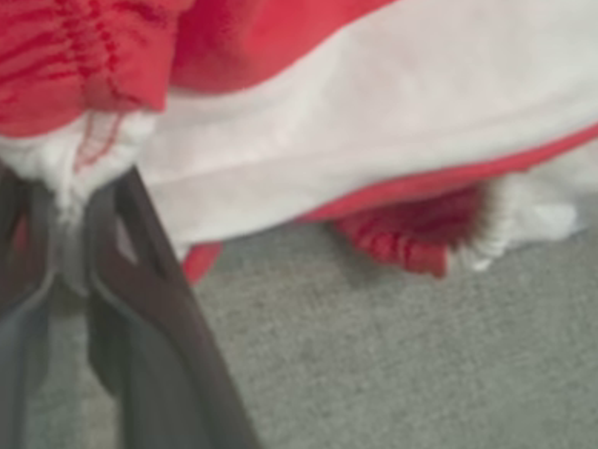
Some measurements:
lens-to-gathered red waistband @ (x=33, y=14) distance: 8.1 cm.
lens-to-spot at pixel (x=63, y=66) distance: 8.3 cm.
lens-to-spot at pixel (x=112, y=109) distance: 8.7 cm.
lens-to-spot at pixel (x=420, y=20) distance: 12.8 cm.
